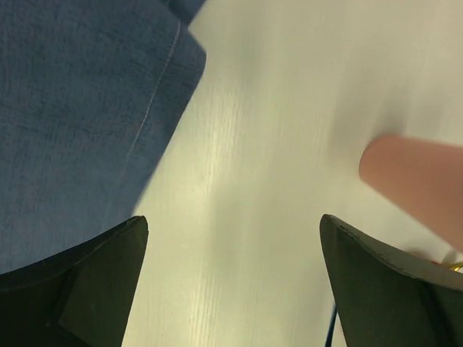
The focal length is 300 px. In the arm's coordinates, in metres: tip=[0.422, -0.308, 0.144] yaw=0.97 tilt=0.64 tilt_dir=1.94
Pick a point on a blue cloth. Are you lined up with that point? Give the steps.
Blue cloth: pixel (88, 78)
Where the gripper would land if it went straight down: (179, 161)
Offset right in the picture ≈ -0.059 m
Offset up in the picture ≈ 0.067 m
Picture right, in the arm's axes = (cos(yaw), sin(yaw)) = (cos(0.97), sin(0.97)) = (0.565, 0.825)
Picture up, in the arm's axes = (-sin(yaw), cos(yaw)) = (-0.825, 0.565)
Move = offset right × picture right + offset up × picture up = -0.059 × (0.565, 0.825) + 0.067 × (-0.825, 0.565) = (-0.089, -0.011) m
Goal = tip + move = (0.422, -0.308) + (-0.089, -0.011) = (0.333, -0.319) m
Length of the move = √((-0.089)² + (-0.011)²) = 0.090 m
Lined up (within 0.02 m)? 0.090 ≥ 0.02, so no
